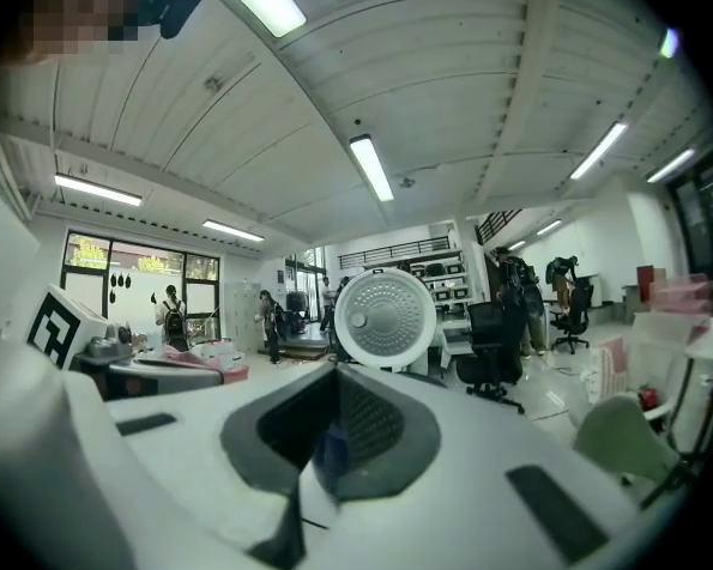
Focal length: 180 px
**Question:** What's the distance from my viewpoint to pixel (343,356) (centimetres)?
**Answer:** 271.5 centimetres

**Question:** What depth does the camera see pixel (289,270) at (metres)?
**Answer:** 5.198 metres

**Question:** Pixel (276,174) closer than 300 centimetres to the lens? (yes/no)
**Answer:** yes

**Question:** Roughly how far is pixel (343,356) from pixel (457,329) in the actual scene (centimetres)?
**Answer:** 203.3 centimetres

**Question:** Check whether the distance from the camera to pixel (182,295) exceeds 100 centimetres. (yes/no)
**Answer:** yes

